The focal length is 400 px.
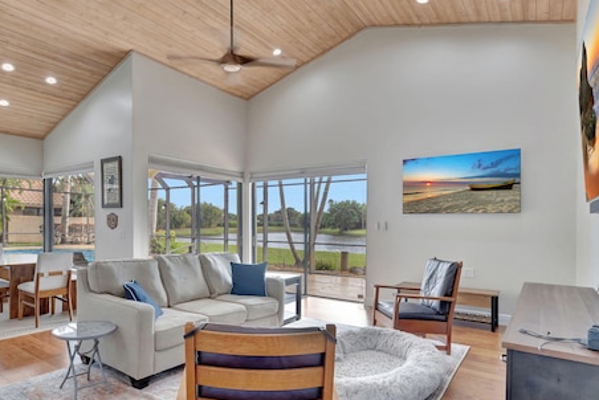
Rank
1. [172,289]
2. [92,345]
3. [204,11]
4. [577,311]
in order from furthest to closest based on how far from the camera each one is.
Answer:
[204,11] > [172,289] > [92,345] > [577,311]

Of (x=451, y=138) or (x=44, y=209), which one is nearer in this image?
(x=451, y=138)

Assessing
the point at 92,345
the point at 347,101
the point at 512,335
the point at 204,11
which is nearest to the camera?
the point at 512,335

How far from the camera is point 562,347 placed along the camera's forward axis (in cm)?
169

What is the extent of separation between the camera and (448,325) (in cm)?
376

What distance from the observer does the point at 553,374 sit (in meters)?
1.66

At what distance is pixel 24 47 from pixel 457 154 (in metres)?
5.62

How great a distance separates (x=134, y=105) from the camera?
530 centimetres

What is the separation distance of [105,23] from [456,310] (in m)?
5.70

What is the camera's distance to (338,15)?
5609mm

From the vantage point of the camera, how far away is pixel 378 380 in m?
2.56

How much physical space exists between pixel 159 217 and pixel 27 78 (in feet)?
9.33

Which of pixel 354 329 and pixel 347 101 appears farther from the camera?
pixel 347 101

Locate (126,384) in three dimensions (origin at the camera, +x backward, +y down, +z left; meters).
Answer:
(-2.84, 1.41, 1.32)

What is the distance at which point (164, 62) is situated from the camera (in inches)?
225

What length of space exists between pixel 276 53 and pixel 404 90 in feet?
6.16

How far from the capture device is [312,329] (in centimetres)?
134

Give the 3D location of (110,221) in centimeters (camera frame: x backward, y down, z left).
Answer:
(-554, 32, 274)

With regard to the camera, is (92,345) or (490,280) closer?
(92,345)

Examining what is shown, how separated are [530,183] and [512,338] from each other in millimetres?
3910

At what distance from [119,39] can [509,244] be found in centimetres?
547

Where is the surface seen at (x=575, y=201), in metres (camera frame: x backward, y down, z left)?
(-4.93, 0.05, -3.04)

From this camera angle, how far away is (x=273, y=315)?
4201mm
